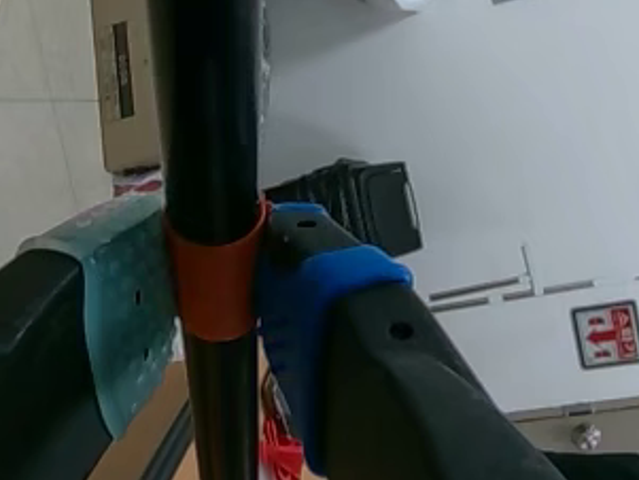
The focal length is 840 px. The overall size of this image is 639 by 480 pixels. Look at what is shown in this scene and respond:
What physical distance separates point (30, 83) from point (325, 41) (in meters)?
0.888

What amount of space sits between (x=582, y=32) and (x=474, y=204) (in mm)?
514

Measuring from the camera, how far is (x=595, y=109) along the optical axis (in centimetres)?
211.3

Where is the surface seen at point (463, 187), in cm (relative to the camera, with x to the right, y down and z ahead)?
(38.2, -14.0, 222.4)

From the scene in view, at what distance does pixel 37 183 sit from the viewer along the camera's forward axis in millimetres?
1615

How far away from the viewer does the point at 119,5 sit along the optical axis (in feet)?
6.287

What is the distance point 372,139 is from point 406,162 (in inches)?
4.43

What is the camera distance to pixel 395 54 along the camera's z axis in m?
2.219

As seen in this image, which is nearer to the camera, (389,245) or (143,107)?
(143,107)

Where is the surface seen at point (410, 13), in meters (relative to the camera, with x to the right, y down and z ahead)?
(0.241, -0.601, 2.194)

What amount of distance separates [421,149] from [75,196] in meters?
0.944

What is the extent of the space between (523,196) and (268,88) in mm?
757

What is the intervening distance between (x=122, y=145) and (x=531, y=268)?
0.998 meters

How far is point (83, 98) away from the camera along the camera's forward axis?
183.3 centimetres

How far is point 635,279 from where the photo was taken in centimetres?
214.8

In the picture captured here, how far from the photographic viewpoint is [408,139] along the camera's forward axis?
2.243 m

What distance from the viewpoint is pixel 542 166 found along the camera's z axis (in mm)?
2165

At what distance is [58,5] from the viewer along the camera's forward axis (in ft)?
5.899

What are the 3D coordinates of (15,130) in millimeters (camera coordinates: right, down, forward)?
(-588, -212, 1582)
